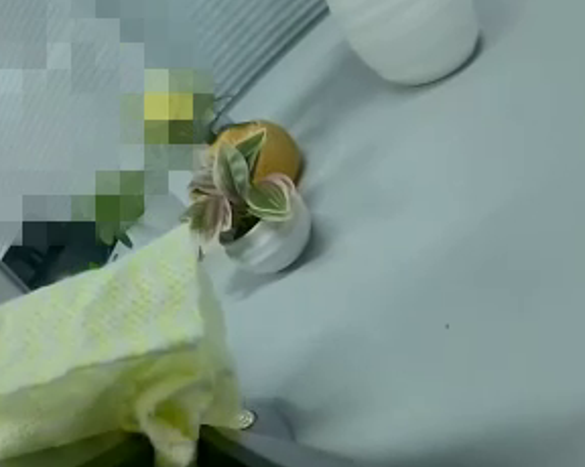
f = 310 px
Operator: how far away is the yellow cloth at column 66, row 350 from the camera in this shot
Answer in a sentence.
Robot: The distance between the lens and the yellow cloth at column 66, row 350 is 64 mm.
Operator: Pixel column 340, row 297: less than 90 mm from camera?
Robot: no
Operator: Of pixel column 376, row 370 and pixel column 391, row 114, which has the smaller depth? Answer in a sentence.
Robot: Comparing pixel column 376, row 370 with pixel column 391, row 114, the nearer to the camera is pixel column 376, row 370.
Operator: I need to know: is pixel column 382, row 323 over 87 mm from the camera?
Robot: yes
